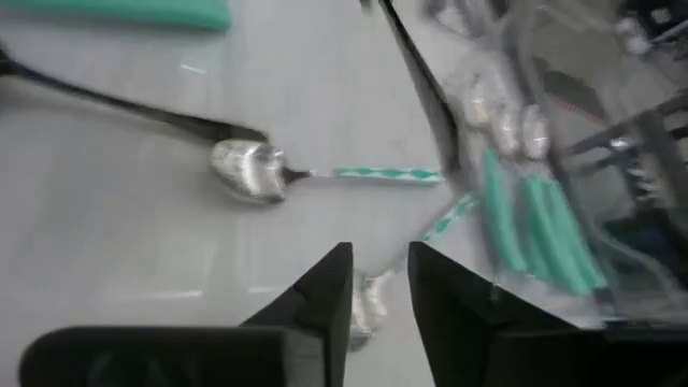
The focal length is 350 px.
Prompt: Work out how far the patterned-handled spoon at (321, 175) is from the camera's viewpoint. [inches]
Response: ~8.5in

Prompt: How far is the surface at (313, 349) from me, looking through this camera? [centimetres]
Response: ~4.8cm

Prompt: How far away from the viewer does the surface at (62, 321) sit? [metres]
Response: ~0.132m

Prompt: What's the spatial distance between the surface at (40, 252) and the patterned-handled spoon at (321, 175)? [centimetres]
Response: ~13.7cm

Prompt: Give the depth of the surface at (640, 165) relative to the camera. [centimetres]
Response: ~230.2cm

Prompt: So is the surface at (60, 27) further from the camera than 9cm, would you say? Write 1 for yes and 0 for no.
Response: 1

